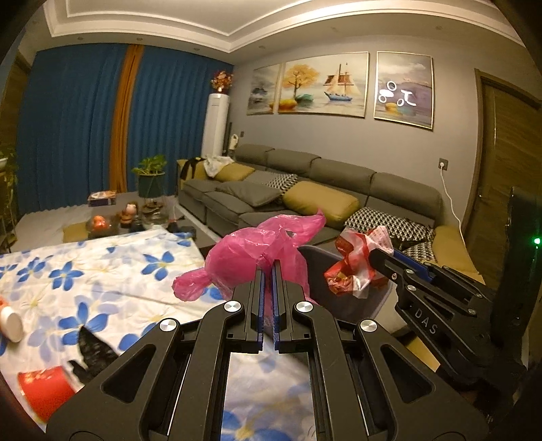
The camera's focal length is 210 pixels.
Tell me how far into the scene the red-and-white bag at x=356, y=268 sits, measured from the camera. (in inches)
7.4

What is the direct line distance between the point at x=270, y=233 and the low coffee table at x=117, y=209 in inches?
57.4

Distance of the red-and-white bag at x=356, y=268 relative to the bin at x=333, y=304 in inches?
11.1

